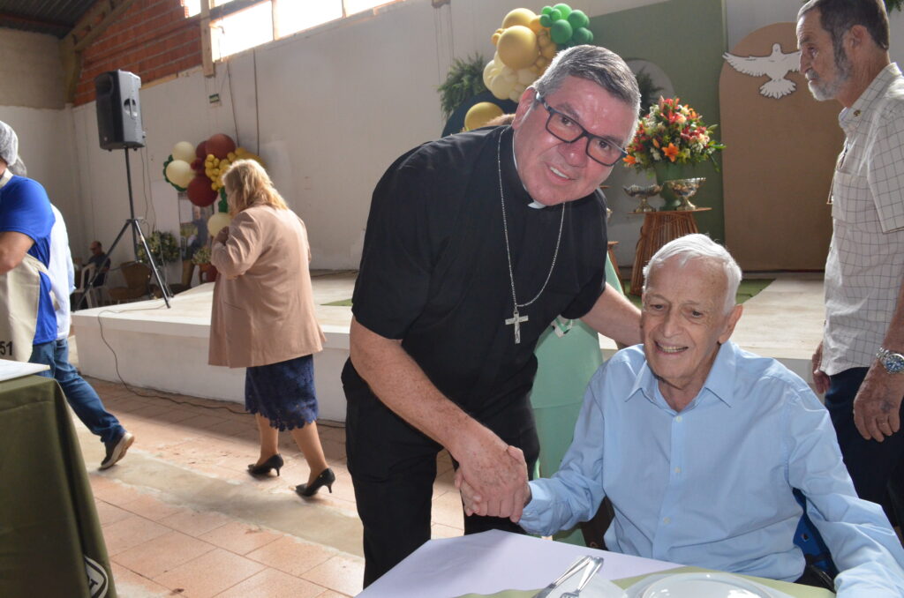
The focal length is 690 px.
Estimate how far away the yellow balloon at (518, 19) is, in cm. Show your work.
Edges: (503, 19), (539, 17)
Physical span ≈ 29.6 cm
Span in the image = √((539 − 503)² + (19 − 17)²) = 36 px
Depth = focal length × physical span ÷ span in the image = 690 × 29.6 ÷ 36 = 567.3 cm
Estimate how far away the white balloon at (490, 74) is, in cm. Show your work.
Edges: (493, 59), (484, 85)
Physical span ≈ 23.8 cm
Span in the image = √((493 − 484)² + (85 − 59)²) = 28 px
Depth = focal length × physical span ÷ span in the image = 690 × 23.8 ÷ 28 = 586.5 cm
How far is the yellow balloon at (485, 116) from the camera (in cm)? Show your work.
Edges: (464, 123), (502, 111)
Physical span ≈ 33.6 cm
Span in the image = √((502 − 464)² + (123 − 111)²) = 40 px
Depth = focal length × physical span ÷ span in the image = 690 × 33.6 ÷ 40 = 579.6 cm
